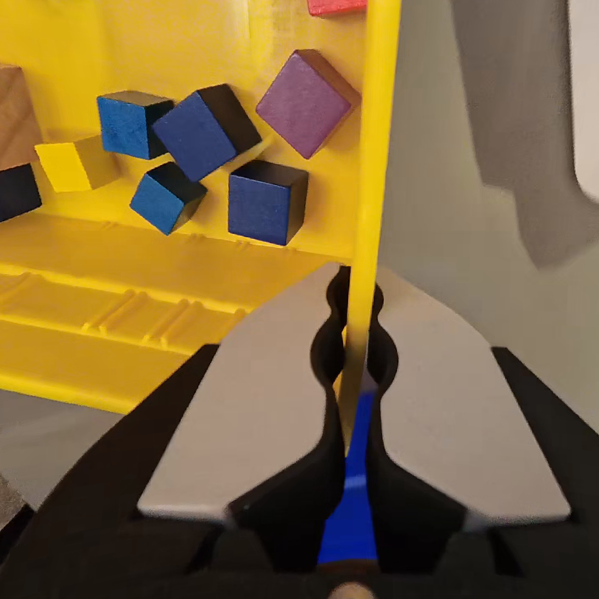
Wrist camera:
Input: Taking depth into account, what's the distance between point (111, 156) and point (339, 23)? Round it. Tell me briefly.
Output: From point (111, 156) to point (339, 23) it is 12 centimeters.
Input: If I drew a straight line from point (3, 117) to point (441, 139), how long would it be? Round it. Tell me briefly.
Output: Point (3, 117) and point (441, 139) sit about 22 centimeters from each other.
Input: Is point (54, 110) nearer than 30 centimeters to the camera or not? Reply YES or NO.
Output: YES
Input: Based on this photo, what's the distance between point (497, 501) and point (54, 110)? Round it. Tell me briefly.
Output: Point (54, 110) lies at a distance from point (497, 501) of about 23 centimeters.
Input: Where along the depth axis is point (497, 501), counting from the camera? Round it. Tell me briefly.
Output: The z-distance from the camera to point (497, 501) is 6 centimeters.
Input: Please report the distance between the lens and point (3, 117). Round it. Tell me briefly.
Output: From where the picture was taken, point (3, 117) is about 21 centimeters away.
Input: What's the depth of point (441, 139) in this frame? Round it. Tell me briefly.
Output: Measured from the camera, point (441, 139) is 27 centimeters away.
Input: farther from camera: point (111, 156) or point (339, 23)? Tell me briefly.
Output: When point (111, 156) and point (339, 23) are compared by camera distance, the farther is point (111, 156).
